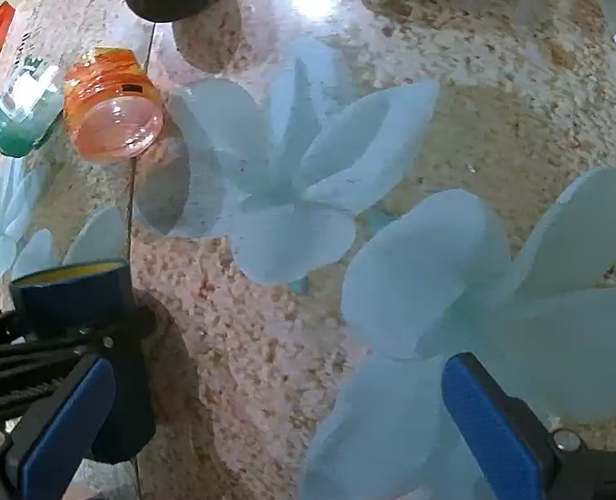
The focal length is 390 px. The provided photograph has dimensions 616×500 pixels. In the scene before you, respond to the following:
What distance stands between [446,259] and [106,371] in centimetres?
15.4

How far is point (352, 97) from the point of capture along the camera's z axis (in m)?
0.204

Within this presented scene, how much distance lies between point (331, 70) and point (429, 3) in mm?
76

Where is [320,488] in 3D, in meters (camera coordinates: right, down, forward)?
(0.009, 0.134, 0.191)

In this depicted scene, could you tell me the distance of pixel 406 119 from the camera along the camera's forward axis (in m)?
0.194

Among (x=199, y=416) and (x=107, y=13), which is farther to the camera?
(x=107, y=13)

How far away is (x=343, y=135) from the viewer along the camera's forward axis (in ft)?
0.670

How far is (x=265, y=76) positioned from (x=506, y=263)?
0.173 meters

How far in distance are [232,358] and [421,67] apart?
0.638ft

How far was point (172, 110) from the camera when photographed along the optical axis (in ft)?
0.801

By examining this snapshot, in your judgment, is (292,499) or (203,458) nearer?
(292,499)

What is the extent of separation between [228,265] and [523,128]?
0.179 metres

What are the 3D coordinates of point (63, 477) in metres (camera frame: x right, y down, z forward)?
(-0.057, 0.055, 0.068)

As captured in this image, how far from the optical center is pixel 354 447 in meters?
0.188

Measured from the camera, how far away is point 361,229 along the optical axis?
198mm

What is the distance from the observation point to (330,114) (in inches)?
8.17

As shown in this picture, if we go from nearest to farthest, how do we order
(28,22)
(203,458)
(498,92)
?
(498,92) < (203,458) < (28,22)

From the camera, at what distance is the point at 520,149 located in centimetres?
17.4

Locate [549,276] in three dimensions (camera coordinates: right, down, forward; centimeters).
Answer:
(11.8, 1.3, 16.6)

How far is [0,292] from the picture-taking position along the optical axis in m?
0.303

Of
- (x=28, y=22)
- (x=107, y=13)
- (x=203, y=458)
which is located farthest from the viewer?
(x=28, y=22)

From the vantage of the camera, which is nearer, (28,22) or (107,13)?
(107,13)

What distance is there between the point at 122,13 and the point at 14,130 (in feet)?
0.469
